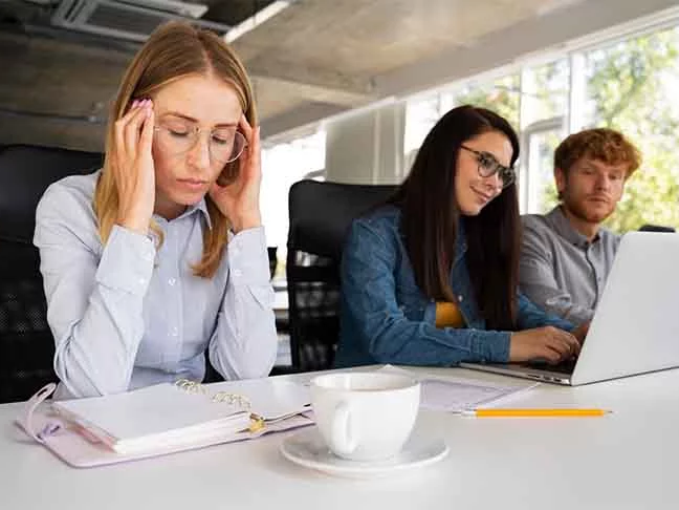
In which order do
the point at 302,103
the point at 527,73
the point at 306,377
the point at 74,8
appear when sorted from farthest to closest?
the point at 302,103, the point at 527,73, the point at 74,8, the point at 306,377

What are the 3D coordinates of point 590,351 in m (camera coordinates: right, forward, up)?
(0.37, 1.06, -0.14)

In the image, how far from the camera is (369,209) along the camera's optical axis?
1.88m

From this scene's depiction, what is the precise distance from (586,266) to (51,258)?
1627 millimetres

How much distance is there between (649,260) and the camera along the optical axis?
3.37ft

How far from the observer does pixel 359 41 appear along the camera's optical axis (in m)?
6.56

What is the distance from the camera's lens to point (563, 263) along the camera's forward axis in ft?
7.04

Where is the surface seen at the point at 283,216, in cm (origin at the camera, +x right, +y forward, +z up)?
(-16, 205, 11)

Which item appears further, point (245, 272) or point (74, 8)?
point (74, 8)

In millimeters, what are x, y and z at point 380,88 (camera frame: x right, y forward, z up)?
(432, 7482, 1734)

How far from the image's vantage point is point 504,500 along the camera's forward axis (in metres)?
0.57

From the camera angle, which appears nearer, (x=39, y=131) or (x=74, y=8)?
(x=74, y=8)

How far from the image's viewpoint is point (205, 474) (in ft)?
2.04

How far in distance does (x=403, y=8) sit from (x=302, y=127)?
2.36 metres

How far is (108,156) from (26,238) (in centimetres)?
34

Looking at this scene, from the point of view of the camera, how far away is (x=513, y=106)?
256 inches

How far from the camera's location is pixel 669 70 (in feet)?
16.8

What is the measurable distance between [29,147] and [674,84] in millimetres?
4845

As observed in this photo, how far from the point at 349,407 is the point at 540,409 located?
38 cm

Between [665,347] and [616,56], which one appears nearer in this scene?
[665,347]

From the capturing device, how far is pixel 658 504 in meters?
0.57

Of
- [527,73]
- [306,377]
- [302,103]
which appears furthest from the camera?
[302,103]

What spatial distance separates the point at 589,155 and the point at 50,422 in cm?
190
